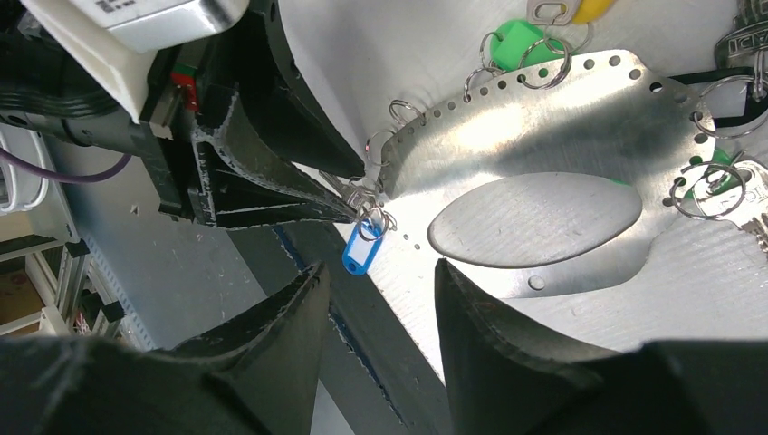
width check, the blue tag @ (360,249) vs 4 centimeters: is it wider
no
How far into the scene is the green tag @ (521,33), counting from the camera? [centimeters] Just the number.
18.3
Depth-wise, the blue tag @ (360,249) or the small silver key @ (747,217): which comes first?
small silver key
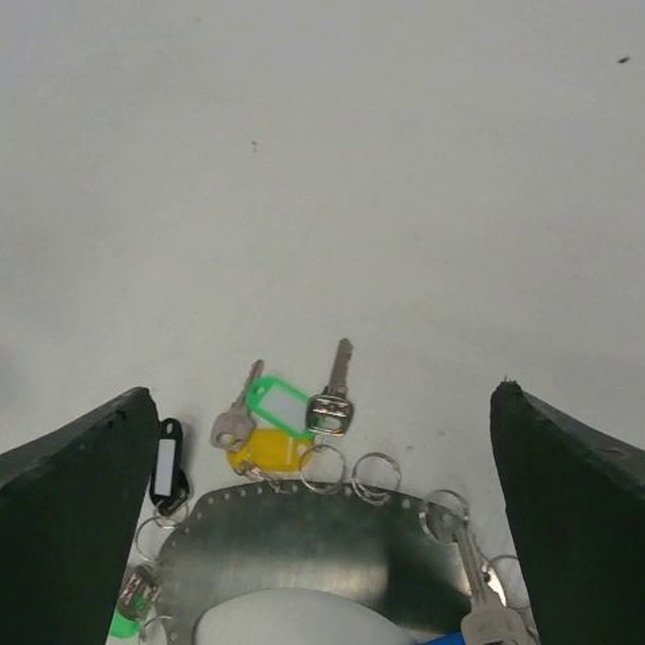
width check, the green tag @ (277,402) vs 1 centimeter: is it wider
yes
How far into the scene is the small silver key @ (328,406), counting from the camera? [centimeters] Just the number.
30.3
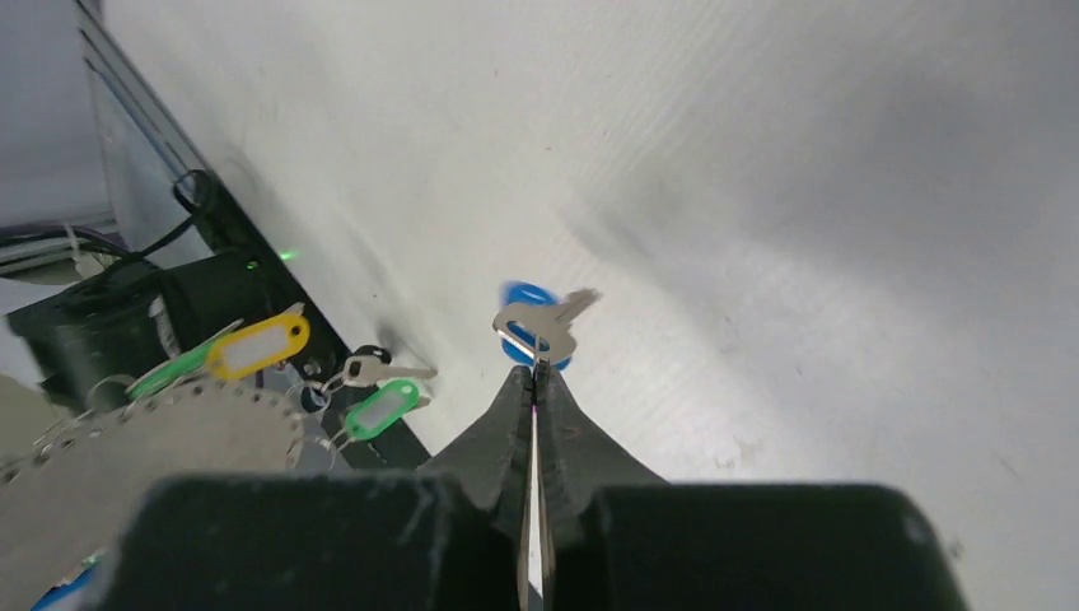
How far into the scene is the yellow tag @ (256,346), counting from the camera? [centimeters] Just the number.
28.0
